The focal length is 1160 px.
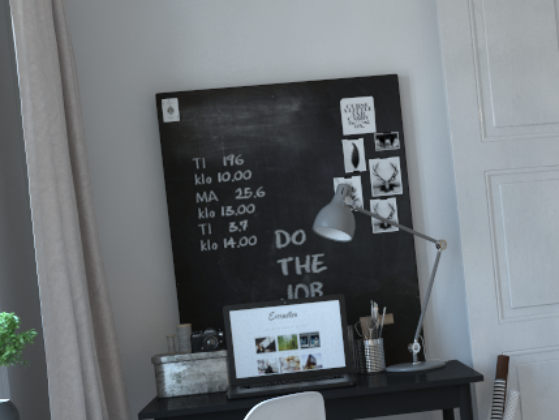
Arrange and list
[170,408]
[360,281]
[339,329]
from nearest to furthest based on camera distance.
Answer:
[170,408] → [339,329] → [360,281]

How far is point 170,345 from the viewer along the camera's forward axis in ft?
14.4

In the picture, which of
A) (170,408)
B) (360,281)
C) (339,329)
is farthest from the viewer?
(360,281)

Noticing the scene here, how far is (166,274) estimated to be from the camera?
466cm

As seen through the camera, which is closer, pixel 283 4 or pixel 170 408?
pixel 170 408

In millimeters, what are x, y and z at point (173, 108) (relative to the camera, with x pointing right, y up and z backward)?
(-402, 388, -4630)

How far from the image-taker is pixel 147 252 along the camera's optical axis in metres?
4.66

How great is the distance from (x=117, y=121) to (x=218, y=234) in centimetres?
59

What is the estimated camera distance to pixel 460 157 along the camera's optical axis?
14.7 feet

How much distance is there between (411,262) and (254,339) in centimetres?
75

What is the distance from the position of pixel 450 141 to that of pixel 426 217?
13.3 inches

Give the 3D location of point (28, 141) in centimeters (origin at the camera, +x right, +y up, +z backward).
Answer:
(-77, 21, -376)

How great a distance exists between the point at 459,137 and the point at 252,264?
0.95m

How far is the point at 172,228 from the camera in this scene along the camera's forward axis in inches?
181

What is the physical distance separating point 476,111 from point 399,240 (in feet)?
1.94

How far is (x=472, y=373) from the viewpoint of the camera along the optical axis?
155 inches

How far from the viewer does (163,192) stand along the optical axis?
467 centimetres

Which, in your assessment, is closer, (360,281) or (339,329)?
(339,329)

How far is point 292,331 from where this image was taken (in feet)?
14.0

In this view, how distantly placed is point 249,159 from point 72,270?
0.97 m

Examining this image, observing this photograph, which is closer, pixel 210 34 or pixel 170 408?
pixel 170 408

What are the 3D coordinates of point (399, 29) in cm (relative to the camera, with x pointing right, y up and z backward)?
(48, 72, -469)

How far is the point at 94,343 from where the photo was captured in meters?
4.15
